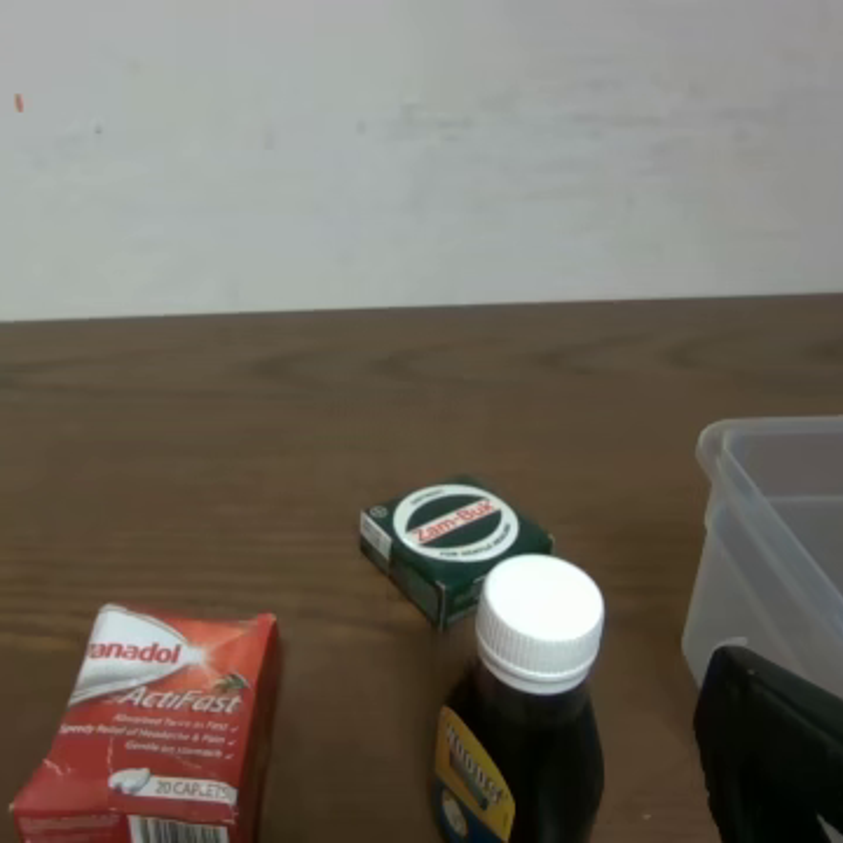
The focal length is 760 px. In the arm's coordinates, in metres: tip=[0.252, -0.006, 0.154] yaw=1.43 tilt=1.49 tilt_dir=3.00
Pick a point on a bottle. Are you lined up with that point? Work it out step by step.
Bottle: at (518, 764)
Going straight down, the gripper lands: below the image
Error right in the image ≈ 0.052 m
Error up in the image ≈ 0.060 m
Image right, in the arm's axes = (cos(yaw), sin(yaw)) = (cos(1.43), sin(1.43)) = (0.140, 0.990)
Image up, in the arm's axes = (-sin(yaw), cos(yaw)) = (-0.990, 0.140)
Move = error right * image right + error up * image up = 0.052 * (0.140, 0.990) + 0.060 * (-0.990, 0.140) = (-0.052, 0.060) m
New position = tip + move = (0.252, -0.006) + (-0.052, 0.060) = (0.200, 0.054) m
Distance to move = sqrt((-0.052)^2 + 0.060^2) = 0.079 m
Lined up (within 0.02 m)? 0.079 >= 0.02, so no
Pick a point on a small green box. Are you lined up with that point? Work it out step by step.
Small green box: at (441, 535)
Going straight down, the gripper lands: below the image
Error right in the image ≈ 0.054 m
Error up in the image ≈ 0.203 m
Image right, in the arm's axes = (cos(yaw), sin(yaw)) = (cos(1.43), sin(1.43)) = (0.140, 0.990)
Image up, in the arm's axes = (-sin(yaw), cos(yaw)) = (-0.990, 0.140)
Move = error right * image right + error up * image up = 0.054 * (0.140, 0.990) + 0.203 * (-0.990, 0.140) = (-0.193, 0.082) m
New position = tip + move = (0.252, -0.006) + (-0.193, 0.082) = (0.059, 0.076) m
Distance to move = sqrt((-0.193)^2 + 0.082^2) = 0.210 m
Lined up (within 0.02 m)? 0.210 >= 0.02, so no
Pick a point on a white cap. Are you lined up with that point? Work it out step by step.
White cap: at (539, 619)
Going straight down, the gripper lands: below the image
Error right in the image ≈ 0.053 m
Error up in the image ≈ 0.067 m
Image right, in the arm's axes = (cos(yaw), sin(yaw)) = (cos(1.43), sin(1.43)) = (0.140, 0.990)
Image up, in the arm's axes = (-sin(yaw), cos(yaw)) = (-0.990, 0.140)
Move = error right * image right + error up * image up = 0.053 * (0.140, 0.990) + 0.067 * (-0.990, 0.140) = (-0.059, 0.062) m
New position = tip + move = (0.252, -0.006) + (-0.059, 0.062) = (0.193, 0.056) m
Distance to move = sqrt((-0.059)^2 + 0.062^2) = 0.086 m
Lined up (within 0.02 m)? 0.086 >= 0.02, so no
